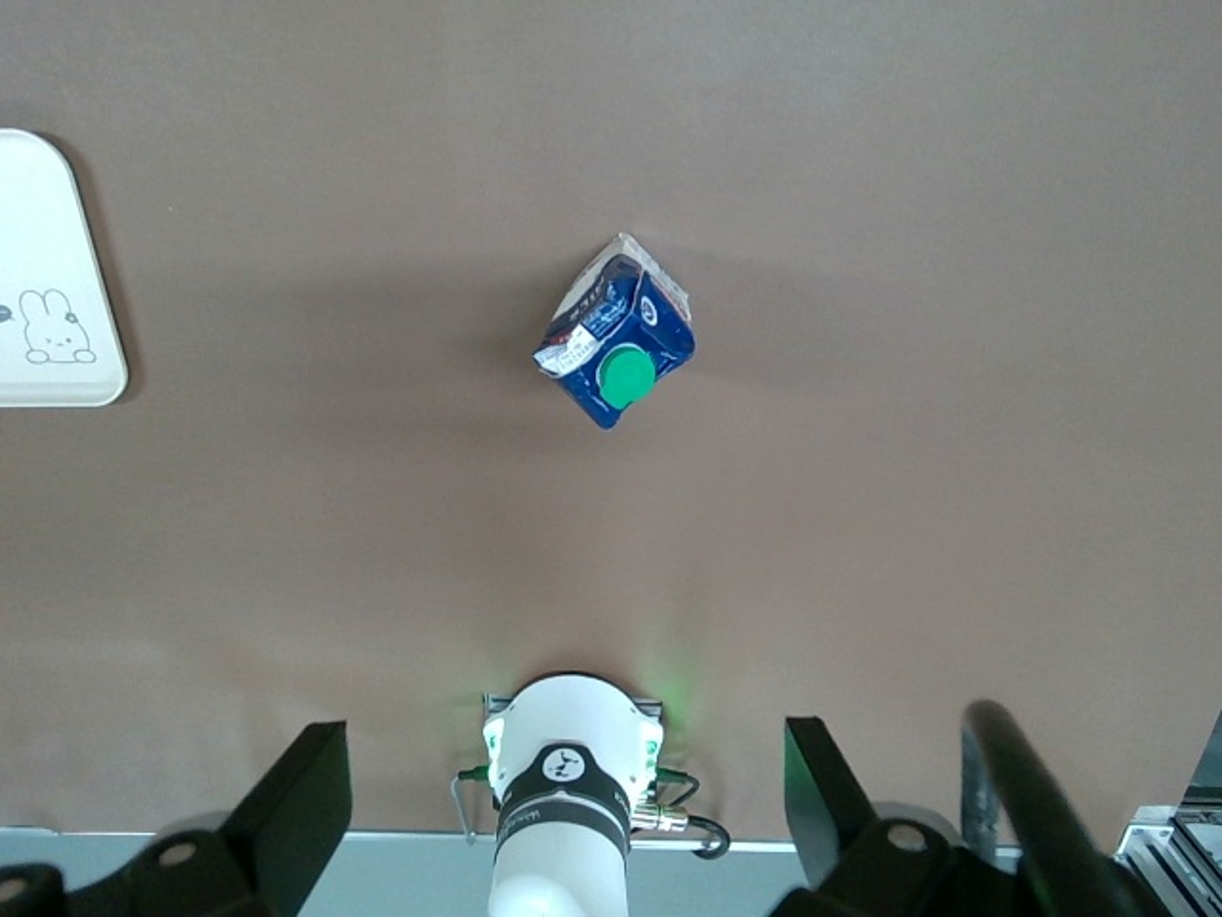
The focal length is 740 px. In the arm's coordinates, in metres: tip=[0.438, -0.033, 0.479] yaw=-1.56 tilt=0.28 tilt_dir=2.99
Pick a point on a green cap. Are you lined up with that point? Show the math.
Green cap: pixel (625, 373)
Spot straight below the gripper: (612, 378)
Offset right in the image ≈ 0.007 m
Offset up in the image ≈ 0.003 m
Image right, in the arm's axes = (cos(yaw), sin(yaw)) = (cos(-1.56), sin(-1.56)) = (0.011, -1.000)
Image up, in the arm's axes = (-sin(yaw), cos(yaw)) = (1.000, 0.011)
Move = offset right × image right + offset up × image up = 0.007 × (0.011, -1.000) + 0.003 × (1.000, 0.011) = (0.003, -0.007) m
New position = tip + move = (0.438, -0.033) + (0.003, -0.007) = (0.441, -0.040) m
Length of the move = √(0.003² + (-0.007)²) = 0.008 m
Lined up (within 0.02 m)? 0.008 < 0.02, so yes
